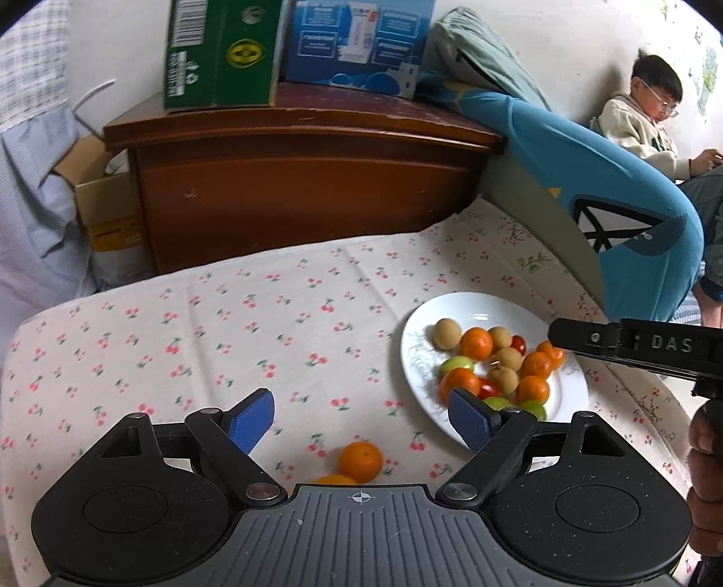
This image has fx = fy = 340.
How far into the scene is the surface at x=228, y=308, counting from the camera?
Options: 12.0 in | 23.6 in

12.0 in

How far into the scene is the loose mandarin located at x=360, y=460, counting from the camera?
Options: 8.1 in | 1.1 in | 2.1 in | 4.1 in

8.1 in

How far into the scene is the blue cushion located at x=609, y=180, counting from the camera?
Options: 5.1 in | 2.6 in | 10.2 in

10.2 in

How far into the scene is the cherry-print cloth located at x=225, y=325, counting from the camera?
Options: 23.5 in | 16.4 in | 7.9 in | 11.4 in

11.4 in

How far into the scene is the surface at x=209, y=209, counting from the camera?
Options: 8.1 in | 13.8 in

13.8 in

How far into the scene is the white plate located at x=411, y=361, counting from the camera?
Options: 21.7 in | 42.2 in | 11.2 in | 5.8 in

11.2 in

